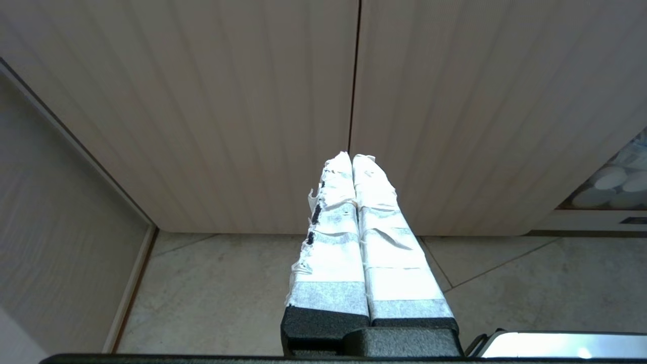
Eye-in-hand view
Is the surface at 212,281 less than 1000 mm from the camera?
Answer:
yes
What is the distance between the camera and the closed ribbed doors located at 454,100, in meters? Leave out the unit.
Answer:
0.422
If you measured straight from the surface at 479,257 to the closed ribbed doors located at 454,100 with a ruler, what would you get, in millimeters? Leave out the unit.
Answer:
486
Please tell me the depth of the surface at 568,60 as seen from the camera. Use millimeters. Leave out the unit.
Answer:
368
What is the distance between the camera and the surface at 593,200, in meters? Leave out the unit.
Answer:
0.711
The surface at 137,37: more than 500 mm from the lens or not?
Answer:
no
